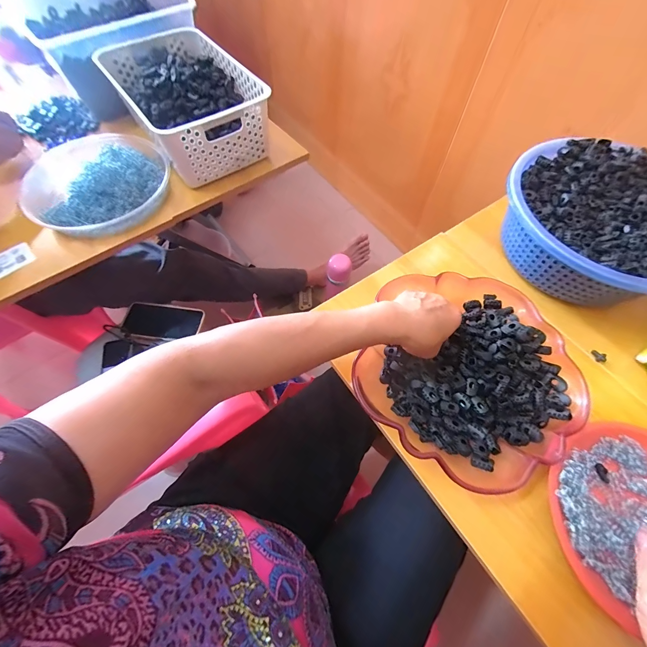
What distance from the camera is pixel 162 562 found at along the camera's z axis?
20.2 cm

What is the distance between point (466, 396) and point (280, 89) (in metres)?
1.45

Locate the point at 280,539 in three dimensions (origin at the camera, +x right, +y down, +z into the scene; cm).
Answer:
(-4.9, 24.6, 34.0)

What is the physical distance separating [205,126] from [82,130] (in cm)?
37.1

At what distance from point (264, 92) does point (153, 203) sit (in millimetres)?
261

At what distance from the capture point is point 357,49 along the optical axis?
0.83 m

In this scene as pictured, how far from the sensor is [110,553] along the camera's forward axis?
18.8cm

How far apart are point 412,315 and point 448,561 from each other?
0.943 feet

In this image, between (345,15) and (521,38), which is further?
(345,15)

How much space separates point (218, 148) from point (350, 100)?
673 millimetres

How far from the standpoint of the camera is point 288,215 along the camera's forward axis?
1.36m

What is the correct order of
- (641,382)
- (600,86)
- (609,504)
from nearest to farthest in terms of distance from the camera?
1. (609,504)
2. (641,382)
3. (600,86)

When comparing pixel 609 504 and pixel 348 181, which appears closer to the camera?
pixel 609 504

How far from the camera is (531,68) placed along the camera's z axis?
54.4 cm

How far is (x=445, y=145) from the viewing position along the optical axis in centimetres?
75.7

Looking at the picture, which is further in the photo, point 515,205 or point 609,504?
point 515,205

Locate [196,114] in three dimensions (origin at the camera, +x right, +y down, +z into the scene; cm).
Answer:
(-21.6, -35.6, 50.9)

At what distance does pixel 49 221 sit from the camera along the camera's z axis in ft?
1.53

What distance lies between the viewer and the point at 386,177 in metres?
1.02

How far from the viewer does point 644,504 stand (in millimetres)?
322

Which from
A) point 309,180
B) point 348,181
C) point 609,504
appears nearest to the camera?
point 609,504

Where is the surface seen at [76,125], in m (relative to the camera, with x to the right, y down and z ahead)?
(-0.511, -0.409, 0.619)

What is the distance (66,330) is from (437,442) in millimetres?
795
